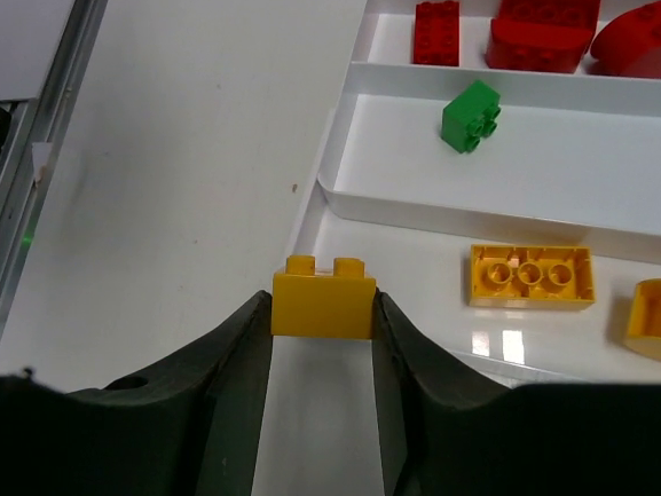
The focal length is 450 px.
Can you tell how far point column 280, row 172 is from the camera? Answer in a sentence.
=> Along the camera's viewing axis, point column 280, row 172 is 32.8 cm out.
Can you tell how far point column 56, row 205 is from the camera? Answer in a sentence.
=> Along the camera's viewing axis, point column 56, row 205 is 36.0 cm out.
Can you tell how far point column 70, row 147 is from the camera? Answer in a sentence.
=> Along the camera's viewing axis, point column 70, row 147 is 37.9 cm out.
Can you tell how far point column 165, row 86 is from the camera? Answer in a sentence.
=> Along the camera's viewing axis, point column 165, row 86 is 38.2 cm out.
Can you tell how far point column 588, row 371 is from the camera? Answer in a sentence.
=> Along the camera's viewing axis, point column 588, row 371 is 24.0 cm out.
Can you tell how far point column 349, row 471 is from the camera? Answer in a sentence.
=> Along the camera's viewing axis, point column 349, row 471 is 24.9 cm out.
